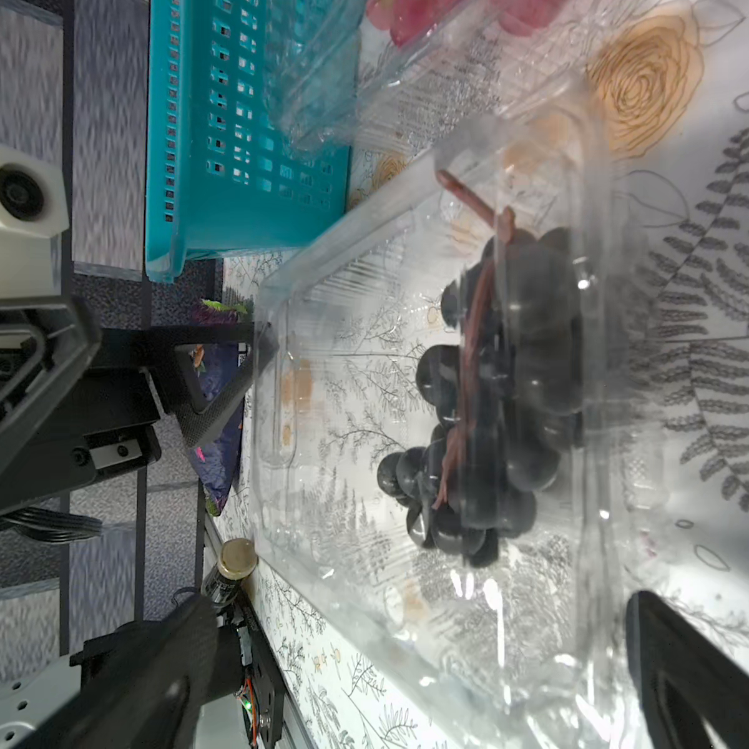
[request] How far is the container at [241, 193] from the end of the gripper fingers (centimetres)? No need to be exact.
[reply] 22
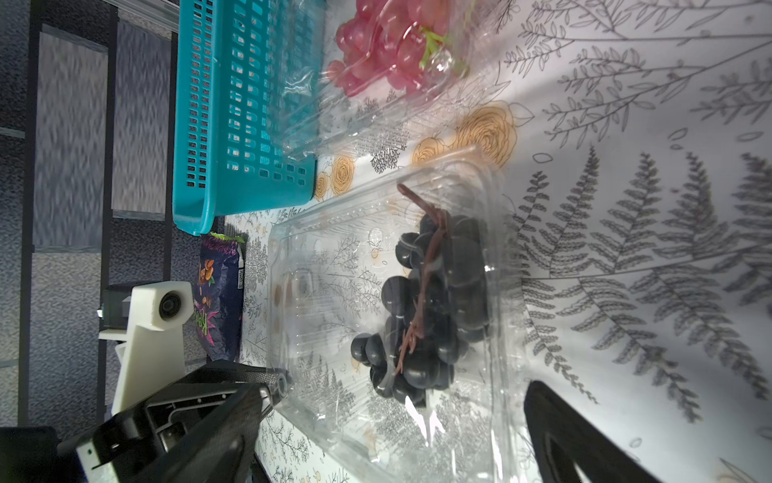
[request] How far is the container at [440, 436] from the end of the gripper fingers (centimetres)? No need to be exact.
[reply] 11
